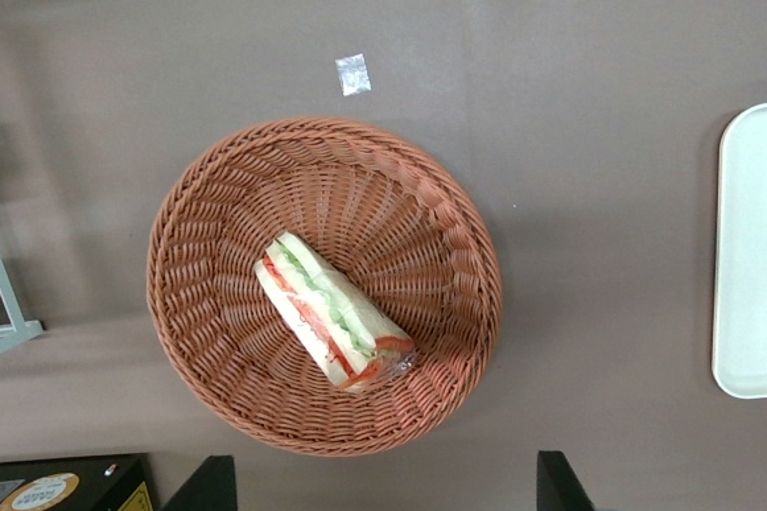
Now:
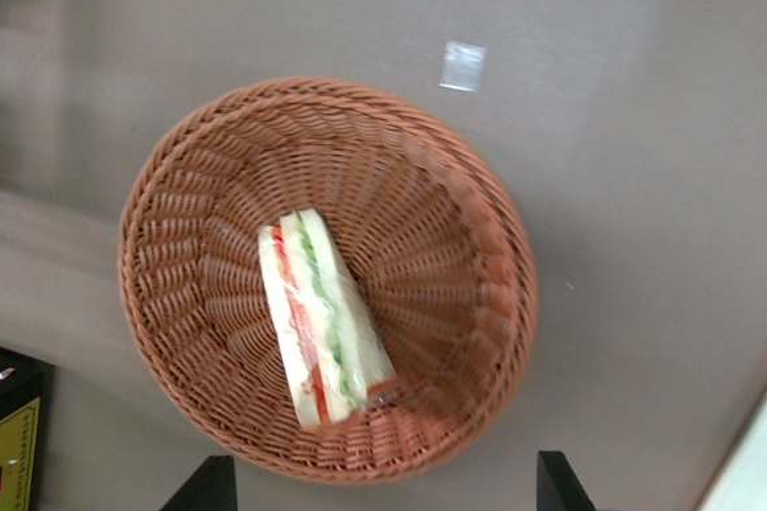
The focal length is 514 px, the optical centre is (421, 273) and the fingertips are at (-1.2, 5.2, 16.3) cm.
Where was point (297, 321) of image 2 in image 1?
[305, 315]
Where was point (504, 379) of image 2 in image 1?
[489, 297]
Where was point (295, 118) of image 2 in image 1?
[243, 168]
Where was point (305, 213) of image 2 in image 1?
[282, 237]
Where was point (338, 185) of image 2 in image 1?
[299, 205]
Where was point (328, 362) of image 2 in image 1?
[338, 333]
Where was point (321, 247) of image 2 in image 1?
[303, 255]
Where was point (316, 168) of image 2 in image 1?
[277, 200]
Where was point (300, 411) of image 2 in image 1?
[331, 376]
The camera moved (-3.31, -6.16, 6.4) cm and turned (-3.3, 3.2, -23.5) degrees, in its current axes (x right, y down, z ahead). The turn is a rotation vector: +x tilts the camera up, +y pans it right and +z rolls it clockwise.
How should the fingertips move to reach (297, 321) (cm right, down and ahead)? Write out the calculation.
In image 1: (305, 315)
Lens distortion: small
With the camera's turn undone = (305, 315) rotated by (3.3, -3.2, 23.5) degrees = (274, 230)
Shift in y = 230 - 321 = -91 px
Pixels from centre = 230 - 273 = -43 px
Depth = (focal length * move down - pixels from centre * move ahead) / shift = (514 * (-6.16) - (-43) * 6.4) / (-91) = (-3166.24 - (-275.2)) / (-91) = -2891.04 / (-91) = 31.8 cm
Right of the camera = (x - centre x) * depth / focal length = (297 - 421) * 31.8 / 514 = -7.7 cm
Down from the camera = (y - centre y) * depth / focal length = (321 - 273) * 31.8 / 514 = 3.0 cm
From the fingertips = (right, down, depth) - fingertips = (-7.7, 3.0, 31.8) - (-1.2, 5.2, 16.3) = (-6.5, -2.2, 15.5) cm
Would closing now pinch that exact spot? no
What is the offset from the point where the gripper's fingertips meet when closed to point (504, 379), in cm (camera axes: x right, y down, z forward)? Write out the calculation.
In image 1: (489, 297)
Lens distortion: small
With the camera's turn undone = (489, 297) rotated by (3.3, -3.2, 23.5) degrees = (452, 287)
Shift in y = 287 - 379 = -92 px
Pixels from centre = 287 - 273 = 14 px
Depth = (focal length * move down - pixels from centre * move ahead) / shift = (514 * (-6.16) - 14 * 6.4) / (-92) = (-3166.24 - 89.6) / (-92) = -3255.84 / (-92) = 35.4 cm
Right of the camera = (x - centre x) * depth / focal length = (504 - 421) * 35.4 / 514 = 5.7 cm
Down from the camera = (y - centre y) * depth / focal length = (379 - 273) * 35.4 / 514 = 7.3 cm
From the fingertips = (right, down, depth) - fingertips = (5.7, 7.3, 35.4) - (-1.2, 5.2, 16.3) = (6.9, 2.1, 19.1) cm
Would closing now pinch that exact spot? no
